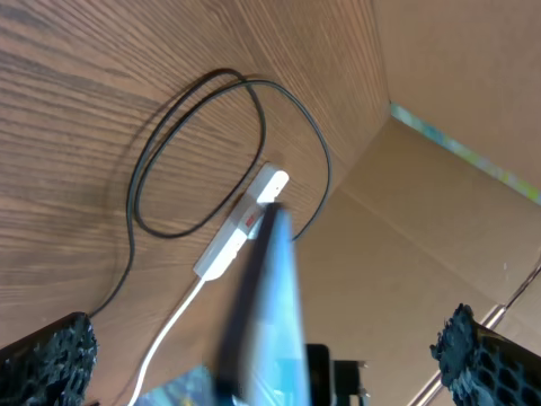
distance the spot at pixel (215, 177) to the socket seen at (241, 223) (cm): 9.4
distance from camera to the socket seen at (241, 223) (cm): 52.5
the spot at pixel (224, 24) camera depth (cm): 31.8
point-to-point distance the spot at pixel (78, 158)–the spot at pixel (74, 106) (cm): 4.6
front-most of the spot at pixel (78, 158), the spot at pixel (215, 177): spot at pixel (78, 158)
